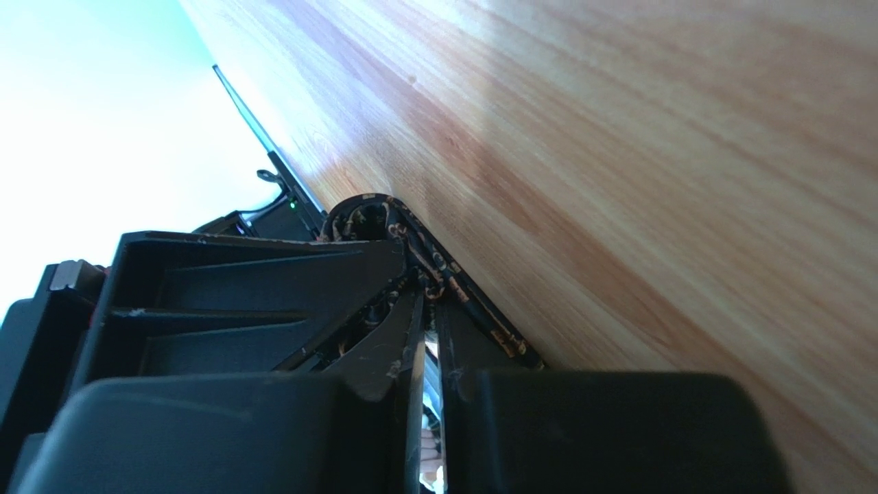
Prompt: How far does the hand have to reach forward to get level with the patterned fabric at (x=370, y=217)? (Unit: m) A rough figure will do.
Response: approx. 0.02 m

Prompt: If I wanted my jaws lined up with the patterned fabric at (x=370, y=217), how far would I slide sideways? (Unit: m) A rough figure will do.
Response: 0.02 m to the left

